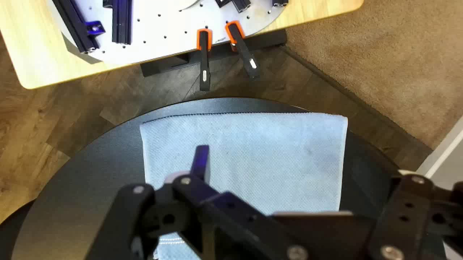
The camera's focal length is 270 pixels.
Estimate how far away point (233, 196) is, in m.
0.097
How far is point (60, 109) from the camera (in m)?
1.518
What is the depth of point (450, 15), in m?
1.376
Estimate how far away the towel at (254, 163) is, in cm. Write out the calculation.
True span: about 43.8 cm
Edge pixels: (144, 164), (342, 163)
Span in pixels = sqrt((342 - 144)^2 + (164 - 163)^2) = 198 px
Depth = focal length * true span / span in pixels = 270 * 43.8 / 198 = 59.7 cm
